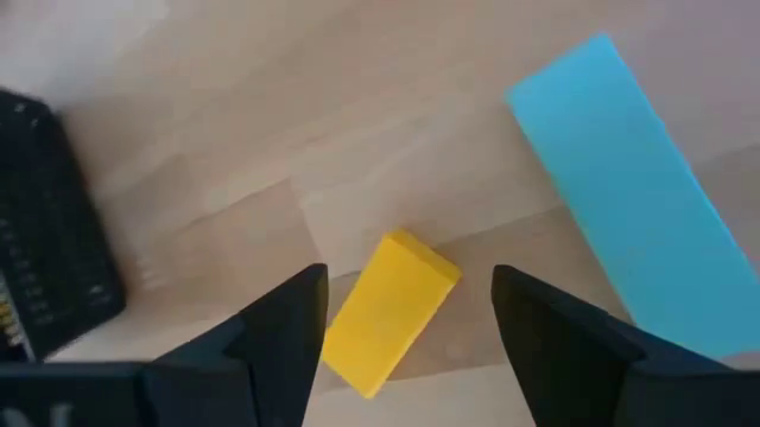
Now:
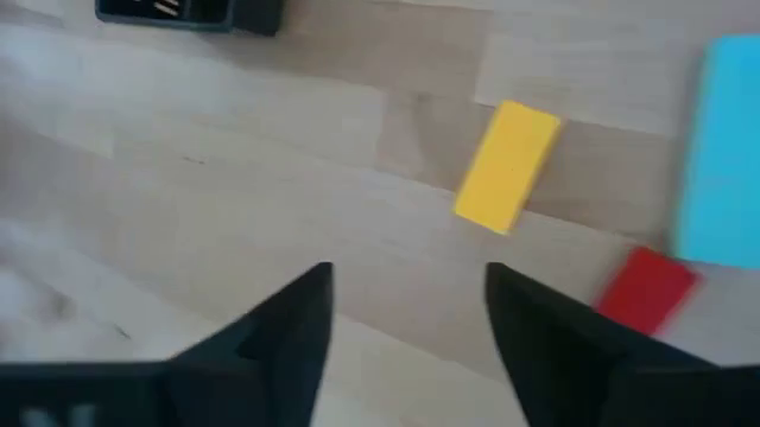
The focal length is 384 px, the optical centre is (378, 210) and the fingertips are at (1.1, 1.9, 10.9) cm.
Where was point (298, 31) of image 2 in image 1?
[146, 287]
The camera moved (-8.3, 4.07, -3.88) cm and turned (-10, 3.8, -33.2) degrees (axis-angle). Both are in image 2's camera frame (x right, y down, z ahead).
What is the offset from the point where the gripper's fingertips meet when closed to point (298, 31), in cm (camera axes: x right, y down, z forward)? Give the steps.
Same point in image 1: (146, 287)
Lens distortion: small
Without the rotation = (146, 287) rotated by (10, -3.8, 33.2) degrees = (123, 71)
Shift in x = 123 − 298 = -175 px
Pixels from centre = 123 − 378 = -255 px
Depth = (focal length × move right − pixels from centre × move ahead) ÷ shift = (384 × (-8.3) − (-255) × (-3.88)) ÷ (-175) = (-3187.2 − 989.4) ÷ (-175) = -4176.6 ÷ (-175) = 23.9 cm
Right of the camera = (x − centre x) × depth ÷ focal length = (298 − 378) × 23.9 ÷ 384 = -5.0 cm
Down from the camera = (y − centre y) × depth ÷ focal length = (31 − 210) × 23.9 ÷ 384 = -11.1 cm
From the fingertips = (right, down, depth) − fingertips = (-5.0, -11.1, 23.9) − (1.1, 1.9, 10.9) = (-6.1, -13.0, 13.0) cm
Between the fingers? no
